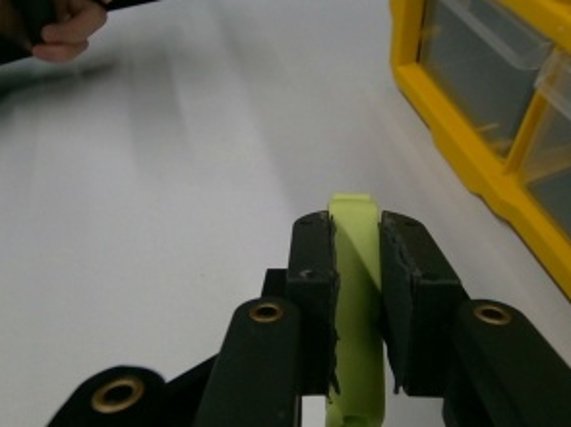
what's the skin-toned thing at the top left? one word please hand
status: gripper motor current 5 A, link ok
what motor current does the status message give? the gripper motor current is 5 A.
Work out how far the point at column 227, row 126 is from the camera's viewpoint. 33.1 cm
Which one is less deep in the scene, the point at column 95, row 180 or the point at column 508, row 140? the point at column 508, row 140
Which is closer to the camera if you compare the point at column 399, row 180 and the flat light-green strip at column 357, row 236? the flat light-green strip at column 357, row 236
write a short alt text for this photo a dark gripper works over a plain pale surface with part of a person's hand visible in a corner.
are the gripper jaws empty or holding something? holding something
